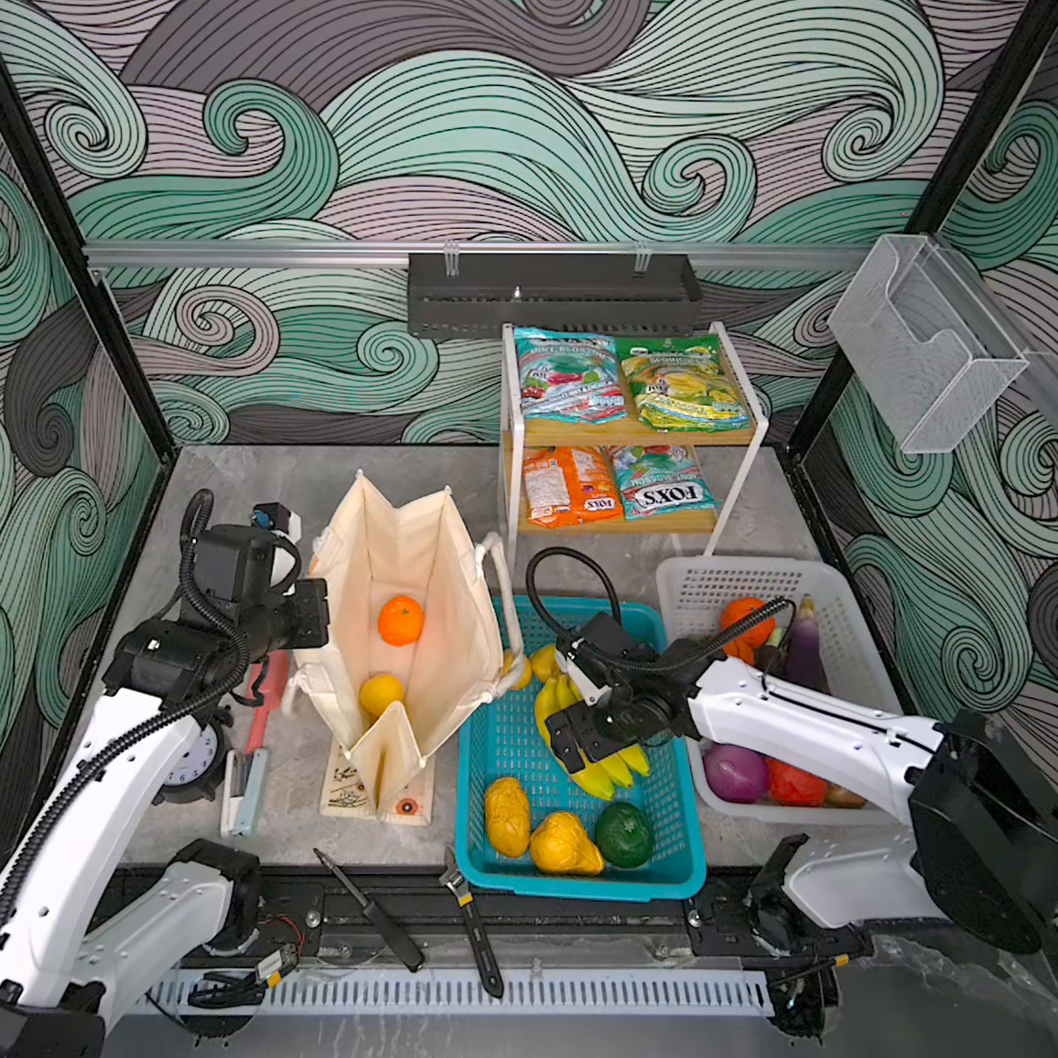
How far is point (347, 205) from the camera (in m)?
0.932
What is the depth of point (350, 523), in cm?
78.9
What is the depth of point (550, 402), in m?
0.783
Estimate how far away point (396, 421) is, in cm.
122.6
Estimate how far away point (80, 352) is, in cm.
100.4
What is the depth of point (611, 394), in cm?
79.1
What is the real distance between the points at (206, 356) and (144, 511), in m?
0.305
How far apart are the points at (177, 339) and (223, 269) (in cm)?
16.4
